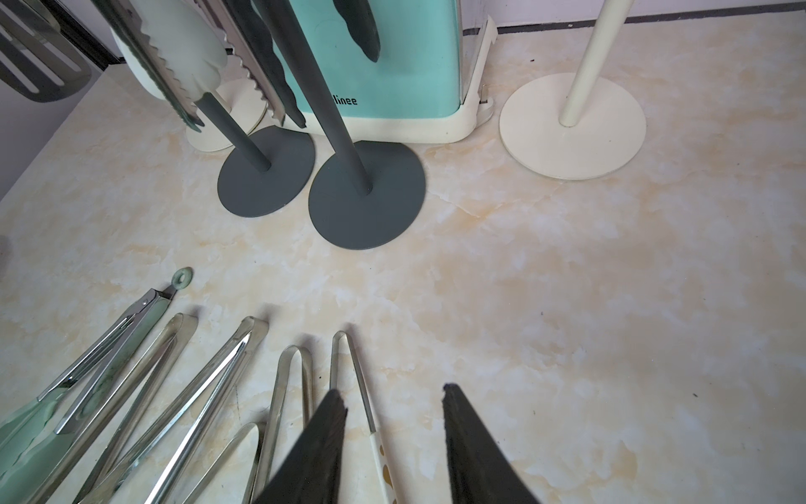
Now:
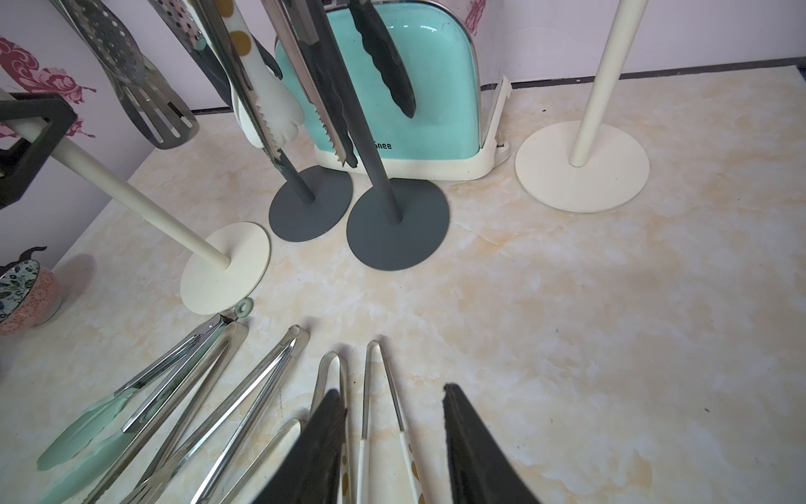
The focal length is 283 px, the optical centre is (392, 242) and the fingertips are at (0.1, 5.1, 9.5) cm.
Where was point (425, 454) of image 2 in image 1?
[398, 453]
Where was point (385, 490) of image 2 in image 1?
[355, 493]
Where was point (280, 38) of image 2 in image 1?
out of view
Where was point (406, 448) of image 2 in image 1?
[377, 448]
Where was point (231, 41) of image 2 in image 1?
out of view
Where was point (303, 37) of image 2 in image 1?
out of view
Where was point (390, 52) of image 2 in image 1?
out of view
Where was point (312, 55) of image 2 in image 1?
out of view
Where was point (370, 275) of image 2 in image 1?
[336, 255]
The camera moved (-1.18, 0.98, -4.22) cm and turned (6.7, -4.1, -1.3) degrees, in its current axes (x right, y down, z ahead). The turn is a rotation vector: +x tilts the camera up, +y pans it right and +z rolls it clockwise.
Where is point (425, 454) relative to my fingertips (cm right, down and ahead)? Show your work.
Match in image 1: (398, 453)
Lens distortion: small
Corrected for the turn = (398, 453) rotated by (-6.7, 4.1, 1.3) degrees = (414, 511)
Disparity in y = 511 - 454 = 57 px
Pixels from centre = 511 - 242 = 269 px
Depth = (focal length × move down - pixels from centre × move ahead) / disparity = (283 × 0.98 - 269 × (-4.22)) / 57 = (277.34 - (-1135.18)) / 57 = 1412.52 / 57 = 24.8 cm
Right of the camera ≈ 2.9 cm
Down from the camera ≈ 17.3 cm
Offset = (right, down, depth) - fingertips = (2.9, 17.3, 24.8) - (0.1, 5.1, 9.5) = (2.8, 12.2, 15.3) cm
Between the fingers? no
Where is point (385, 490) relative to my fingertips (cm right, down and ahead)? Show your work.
Match in image 1: (355, 493)
Lens distortion: small
Corrected for the turn = (355, 493) rotated by (-6.7, 4.1, 1.3) degrees = (365, 556)
Disparity in y = 556 - 490 = 66 px
Pixels from centre = 556 - 242 = 314 px
Depth = (focal length × move down - pixels from centre × move ahead) / disparity = (283 × 0.98 - 314 × (-4.22)) / 66 = (277.34 - (-1325.08)) / 66 = 1602.42 / 66 = 24.3 cm
Right of the camera ≈ -0.6 cm
Down from the camera ≈ 19.8 cm
Offset = (right, down, depth) - fingertips = (-0.6, 19.8, 24.3) - (0.1, 5.1, 9.5) = (-0.7, 14.7, 14.8) cm
Between the fingers? no
